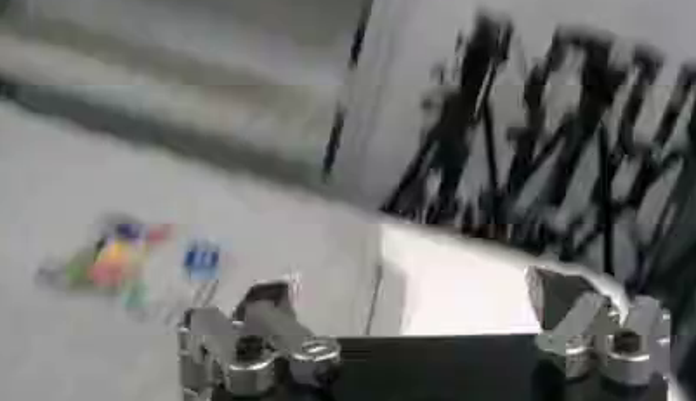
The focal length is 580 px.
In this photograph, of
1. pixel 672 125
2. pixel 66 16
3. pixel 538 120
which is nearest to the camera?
pixel 538 120

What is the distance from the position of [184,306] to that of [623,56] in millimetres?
1029

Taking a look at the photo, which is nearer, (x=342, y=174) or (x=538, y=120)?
(x=538, y=120)

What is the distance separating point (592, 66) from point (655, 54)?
0.156 m

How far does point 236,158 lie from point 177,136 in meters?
0.166

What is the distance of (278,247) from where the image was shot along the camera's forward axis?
65.6 cm

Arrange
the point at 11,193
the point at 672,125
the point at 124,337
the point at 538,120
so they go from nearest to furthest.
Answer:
the point at 124,337, the point at 11,193, the point at 538,120, the point at 672,125

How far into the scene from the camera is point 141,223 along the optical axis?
64.0cm

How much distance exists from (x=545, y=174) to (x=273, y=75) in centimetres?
72.6

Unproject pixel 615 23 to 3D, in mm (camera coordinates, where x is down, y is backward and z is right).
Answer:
(-487, -1489, 736)

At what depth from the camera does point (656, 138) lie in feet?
4.437

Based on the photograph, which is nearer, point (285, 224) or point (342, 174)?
point (285, 224)

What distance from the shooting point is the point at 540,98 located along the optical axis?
1.176m

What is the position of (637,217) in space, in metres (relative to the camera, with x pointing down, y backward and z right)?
(0.045, -1.386, 0.731)

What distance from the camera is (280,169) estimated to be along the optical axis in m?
1.547

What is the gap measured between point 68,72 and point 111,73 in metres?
0.082

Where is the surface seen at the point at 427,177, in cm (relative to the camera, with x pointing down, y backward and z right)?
(-5.0, -123.7, 17.5)

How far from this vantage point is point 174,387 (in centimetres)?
44.7

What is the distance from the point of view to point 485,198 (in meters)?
1.283

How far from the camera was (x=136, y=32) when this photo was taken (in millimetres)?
1511

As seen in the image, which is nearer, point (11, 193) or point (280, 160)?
point (11, 193)

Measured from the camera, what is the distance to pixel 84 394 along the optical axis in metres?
0.426

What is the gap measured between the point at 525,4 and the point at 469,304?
111.4 cm
